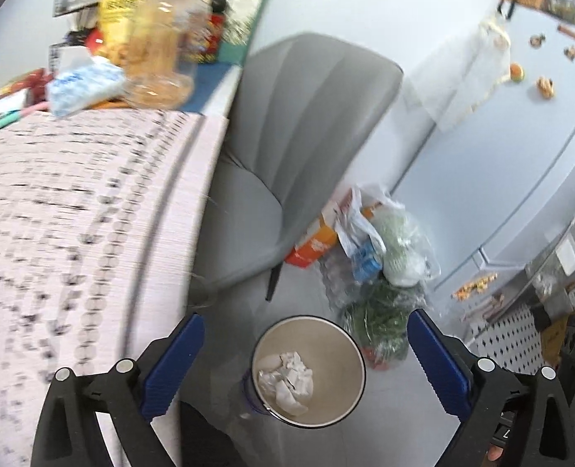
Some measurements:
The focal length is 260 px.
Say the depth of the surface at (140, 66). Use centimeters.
26.2
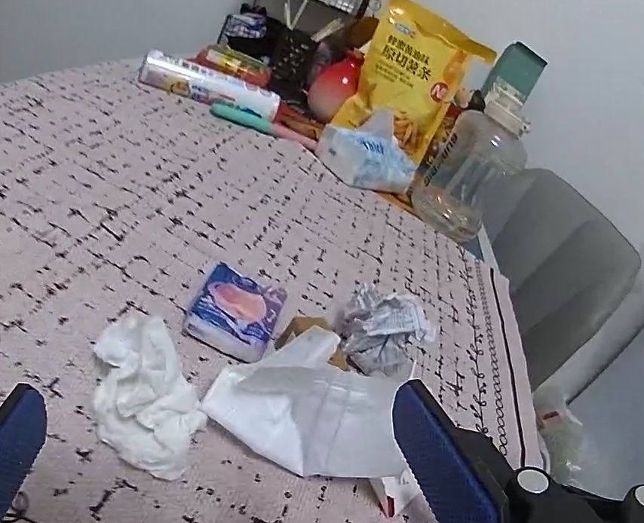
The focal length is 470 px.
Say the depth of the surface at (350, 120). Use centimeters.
79.8
